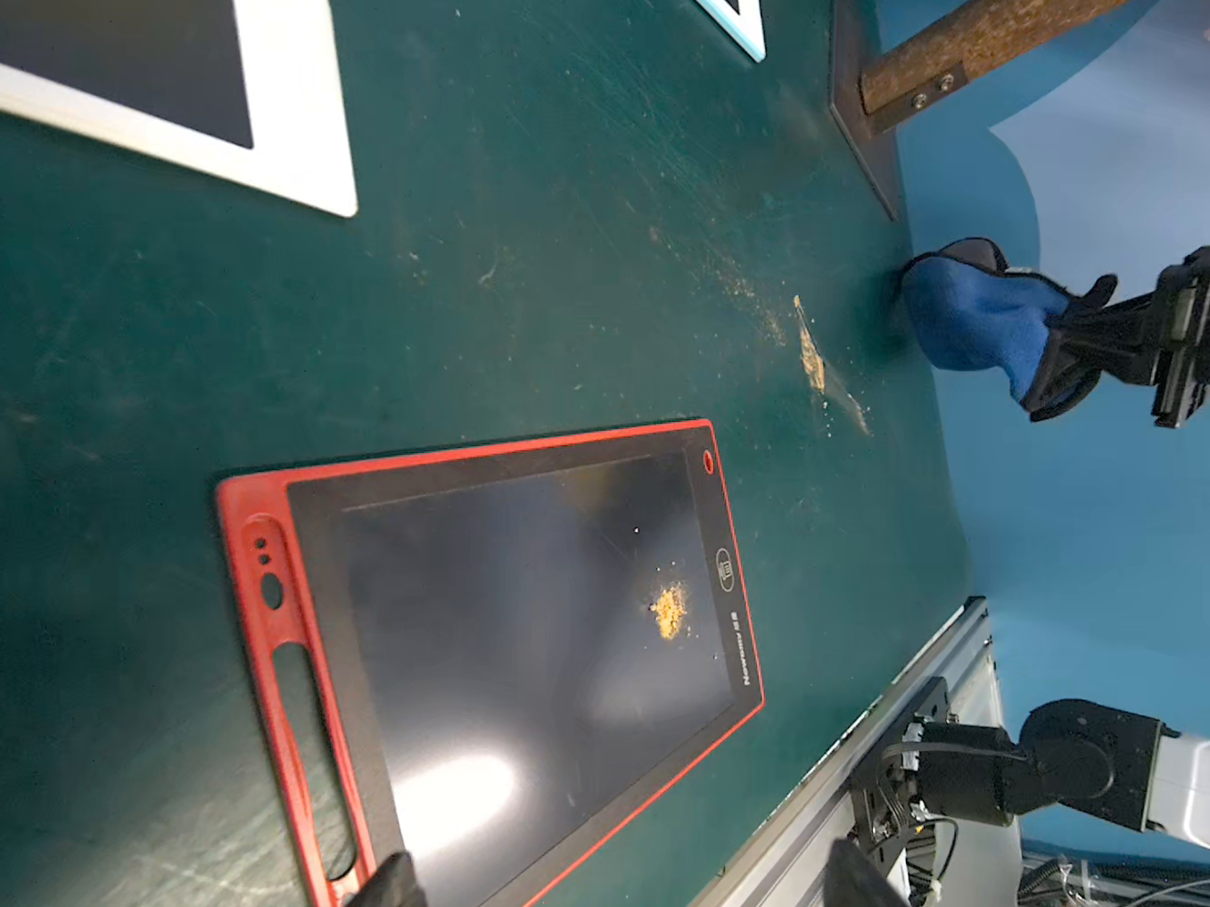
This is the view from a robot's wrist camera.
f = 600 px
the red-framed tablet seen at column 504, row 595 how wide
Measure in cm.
14.4 centimeters
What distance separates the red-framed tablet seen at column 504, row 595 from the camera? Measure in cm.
20.5 centimeters
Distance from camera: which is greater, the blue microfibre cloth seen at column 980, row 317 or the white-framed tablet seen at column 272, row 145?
the blue microfibre cloth
